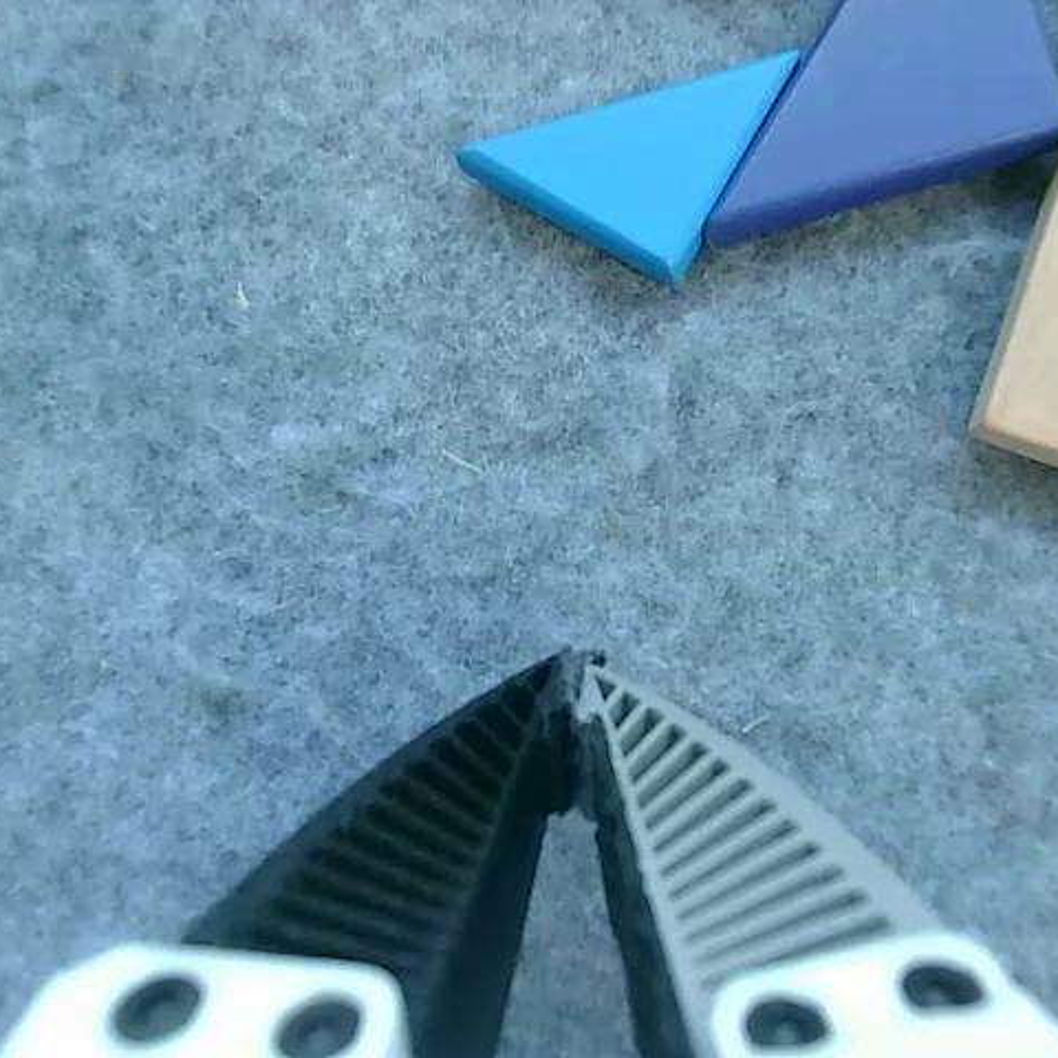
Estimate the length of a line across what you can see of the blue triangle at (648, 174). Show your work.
Real span ≈ 2.4 cm
Opposite edges: (626, 99), (679, 279)
Apparent span = √((679 − 626)² + (279 − 99)²) = 188 px
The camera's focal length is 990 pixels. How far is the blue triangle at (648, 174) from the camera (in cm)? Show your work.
Depth = focal length × real span ÷ apparent span = 990 × 2.4 ÷ 188 = 12.6 cm
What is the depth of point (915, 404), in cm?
13.0
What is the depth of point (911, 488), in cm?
12.9
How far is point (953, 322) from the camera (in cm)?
13.0
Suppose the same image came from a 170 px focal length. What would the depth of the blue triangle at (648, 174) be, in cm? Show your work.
Depth = focal length × real span ÷ apparent span = 170 × 2.4 ÷ 188 = 2.2 cm
